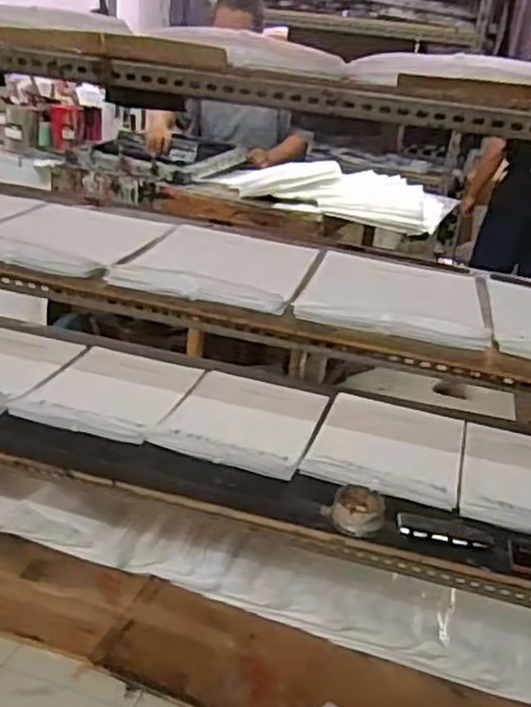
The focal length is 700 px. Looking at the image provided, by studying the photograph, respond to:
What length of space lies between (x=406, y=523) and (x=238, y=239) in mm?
654

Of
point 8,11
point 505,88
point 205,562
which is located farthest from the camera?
point 205,562

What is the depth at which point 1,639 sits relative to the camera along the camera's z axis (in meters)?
1.54

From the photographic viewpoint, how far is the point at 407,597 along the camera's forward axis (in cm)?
158.4

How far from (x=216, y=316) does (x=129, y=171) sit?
1.38 metres

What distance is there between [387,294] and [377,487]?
356 millimetres

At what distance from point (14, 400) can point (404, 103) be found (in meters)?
1.01

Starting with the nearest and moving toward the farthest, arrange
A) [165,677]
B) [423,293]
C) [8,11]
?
[8,11]
[423,293]
[165,677]

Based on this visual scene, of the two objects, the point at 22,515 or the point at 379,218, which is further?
the point at 379,218

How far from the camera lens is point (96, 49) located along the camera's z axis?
1093 millimetres

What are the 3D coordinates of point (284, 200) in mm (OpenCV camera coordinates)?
(58, -466, 2178)

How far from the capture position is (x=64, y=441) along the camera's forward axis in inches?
57.04

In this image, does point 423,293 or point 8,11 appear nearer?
point 8,11

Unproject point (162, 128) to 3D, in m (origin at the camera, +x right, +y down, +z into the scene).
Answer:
(-0.381, -0.824, 2.611)

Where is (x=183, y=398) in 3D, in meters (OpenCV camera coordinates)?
(-0.194, 0.107, 1.632)

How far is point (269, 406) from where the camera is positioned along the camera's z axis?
5.373ft

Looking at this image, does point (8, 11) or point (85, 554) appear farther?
point (85, 554)

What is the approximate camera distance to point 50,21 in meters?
1.16

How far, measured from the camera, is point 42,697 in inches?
54.81

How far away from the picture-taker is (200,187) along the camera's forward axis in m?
2.23

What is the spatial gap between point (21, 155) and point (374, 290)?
1.75 metres

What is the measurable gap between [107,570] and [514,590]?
100.7cm

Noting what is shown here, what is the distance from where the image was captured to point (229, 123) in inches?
110.79
